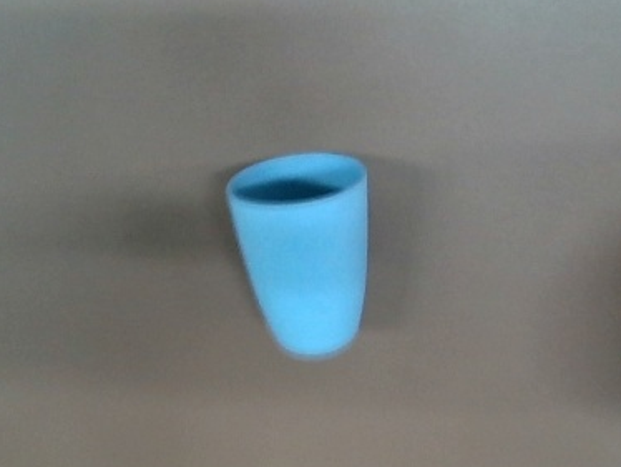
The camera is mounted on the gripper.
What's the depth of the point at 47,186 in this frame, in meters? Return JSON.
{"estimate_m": 0.417}
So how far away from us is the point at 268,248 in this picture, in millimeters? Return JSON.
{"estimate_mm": 347}
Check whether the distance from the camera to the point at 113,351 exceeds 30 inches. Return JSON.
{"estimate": false}
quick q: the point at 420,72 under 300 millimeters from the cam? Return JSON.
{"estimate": false}
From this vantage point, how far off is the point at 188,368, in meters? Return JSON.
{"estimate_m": 0.458}
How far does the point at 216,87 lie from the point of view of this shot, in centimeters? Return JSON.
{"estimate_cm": 38.4}
